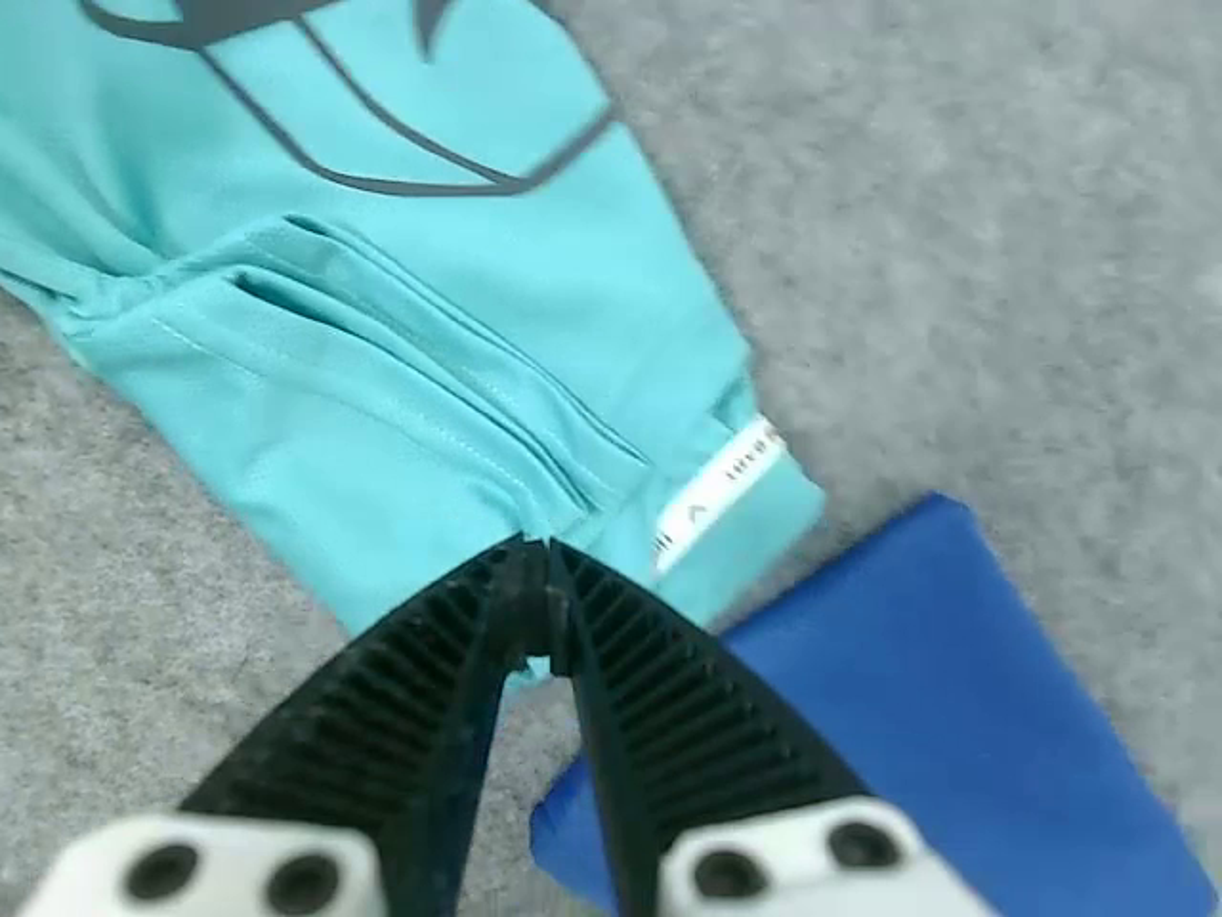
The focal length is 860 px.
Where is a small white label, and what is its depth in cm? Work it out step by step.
Position in the image: (724, 476)
Opposite edges: (653, 550), (774, 429)
Size in the image = √((774 - 653)² + (550 - 429)²) = 171 px
Real size ≈ 4.2 cm
Depth = focal length × real size / size in the image = 860 × 4.2 / 171 = 21.1 cm
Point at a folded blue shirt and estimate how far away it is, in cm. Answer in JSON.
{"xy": [957, 725], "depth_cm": 25.8}
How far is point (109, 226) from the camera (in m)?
0.196
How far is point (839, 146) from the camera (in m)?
0.218
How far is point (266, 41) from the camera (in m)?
0.192
